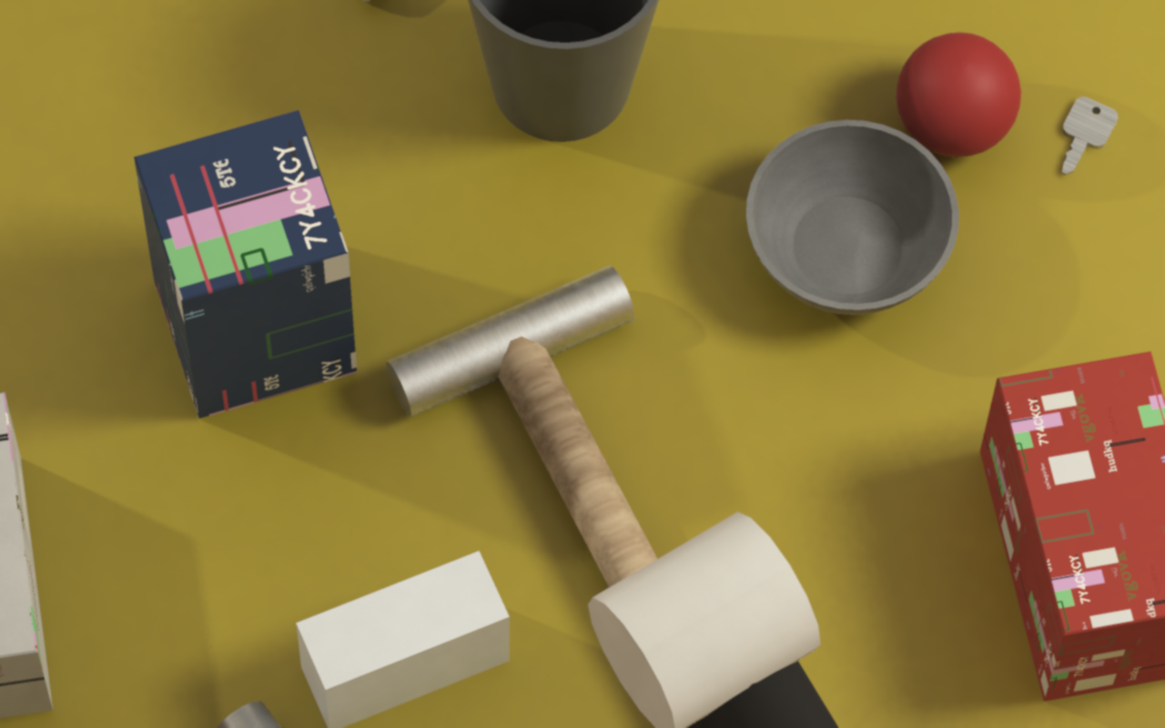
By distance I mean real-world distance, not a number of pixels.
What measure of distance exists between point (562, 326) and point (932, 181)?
182mm

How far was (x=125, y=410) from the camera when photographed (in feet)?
6.561

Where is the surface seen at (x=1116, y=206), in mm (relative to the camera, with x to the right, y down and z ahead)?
(244, -72, 2051)

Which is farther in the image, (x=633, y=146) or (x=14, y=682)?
(x=633, y=146)

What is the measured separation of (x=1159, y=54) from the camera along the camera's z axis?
2.084m

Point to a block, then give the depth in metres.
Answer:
(404,641), 1.900 metres

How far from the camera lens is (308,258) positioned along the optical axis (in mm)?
1898

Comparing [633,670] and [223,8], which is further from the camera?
[223,8]

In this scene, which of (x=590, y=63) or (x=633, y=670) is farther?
(x=590, y=63)

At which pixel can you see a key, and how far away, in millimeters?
(1087, 129), 2063 millimeters

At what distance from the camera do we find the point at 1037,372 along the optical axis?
1.927 m

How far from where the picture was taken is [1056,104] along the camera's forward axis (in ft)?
6.799

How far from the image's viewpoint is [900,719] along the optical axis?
1.944 metres

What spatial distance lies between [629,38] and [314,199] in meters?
0.164

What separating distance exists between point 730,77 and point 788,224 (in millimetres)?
83

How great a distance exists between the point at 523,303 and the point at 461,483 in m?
0.086

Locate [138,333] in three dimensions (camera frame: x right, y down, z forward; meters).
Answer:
(-0.199, -0.014, 2.016)

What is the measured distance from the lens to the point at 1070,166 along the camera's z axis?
6.743 feet

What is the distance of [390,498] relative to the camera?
6.509ft
